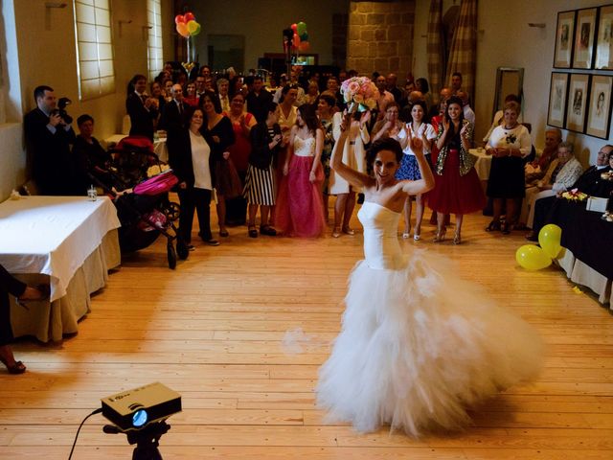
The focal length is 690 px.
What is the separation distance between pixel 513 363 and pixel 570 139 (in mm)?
5128

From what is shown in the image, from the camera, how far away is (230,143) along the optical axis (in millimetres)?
6926

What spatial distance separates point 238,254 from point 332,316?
1815 millimetres

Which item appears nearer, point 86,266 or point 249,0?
point 86,266

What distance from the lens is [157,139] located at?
9023mm

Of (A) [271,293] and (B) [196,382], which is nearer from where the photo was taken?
(B) [196,382]

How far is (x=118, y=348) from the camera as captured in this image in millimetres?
4516

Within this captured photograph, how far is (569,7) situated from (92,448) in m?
7.25

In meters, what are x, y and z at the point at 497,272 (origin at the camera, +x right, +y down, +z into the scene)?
(1.75, 0.39, 6.32)

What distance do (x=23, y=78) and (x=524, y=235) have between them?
5326 mm

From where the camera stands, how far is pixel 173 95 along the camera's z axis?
8617 millimetres

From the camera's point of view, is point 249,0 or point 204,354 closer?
point 204,354

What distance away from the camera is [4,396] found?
3.85 meters

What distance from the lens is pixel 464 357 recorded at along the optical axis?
135 inches

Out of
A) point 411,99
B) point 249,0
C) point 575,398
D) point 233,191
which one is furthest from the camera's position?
point 249,0

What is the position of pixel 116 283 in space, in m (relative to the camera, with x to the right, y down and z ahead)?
(-1.60, 0.45, 5.80)

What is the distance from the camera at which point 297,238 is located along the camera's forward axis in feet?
24.0

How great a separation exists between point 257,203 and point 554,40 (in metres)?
4.32

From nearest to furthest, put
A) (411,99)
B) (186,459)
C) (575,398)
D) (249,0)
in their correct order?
(186,459) → (575,398) → (411,99) → (249,0)

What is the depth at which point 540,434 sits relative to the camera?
11.7ft

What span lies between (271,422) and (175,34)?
46.6 ft

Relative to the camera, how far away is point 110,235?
5980 mm

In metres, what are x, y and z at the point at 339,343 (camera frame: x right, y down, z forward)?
(0.18, 0.62, 3.76)
